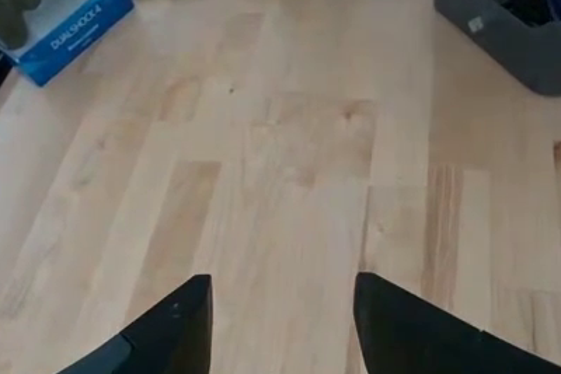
**The grey bin at x=560, y=53, left or right of the fingertips, and how much? Answer in a sentence.**
Lining my fingers up with the grey bin at x=560, y=53 takes a sideways move of 23.6 cm to the right.

**Up or down from the gripper's aim in the wrist cam: how far to the grey bin at x=560, y=53? Answer in a sentence.**
In the gripper's frame, the grey bin at x=560, y=53's up/down displacement from the approach line is 5.7 cm up.

**Question for the scene: gripper goes 70 cm ahead in its facing direction — is the grey bin at x=560, y=53 still beyond it? True or false?**
False

